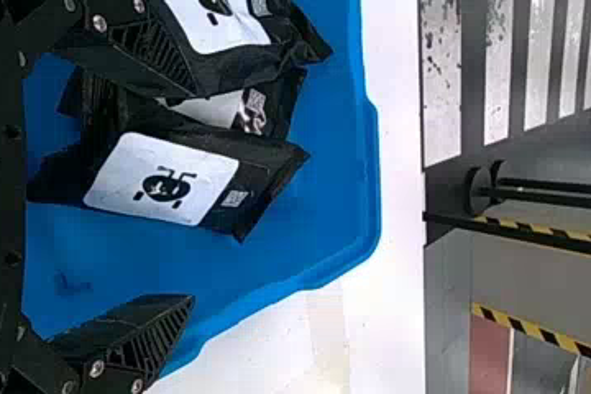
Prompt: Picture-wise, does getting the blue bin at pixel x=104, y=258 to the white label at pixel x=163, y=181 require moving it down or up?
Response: up

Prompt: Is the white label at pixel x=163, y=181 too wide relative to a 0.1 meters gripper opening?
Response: no

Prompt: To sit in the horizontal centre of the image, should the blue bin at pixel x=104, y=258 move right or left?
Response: right

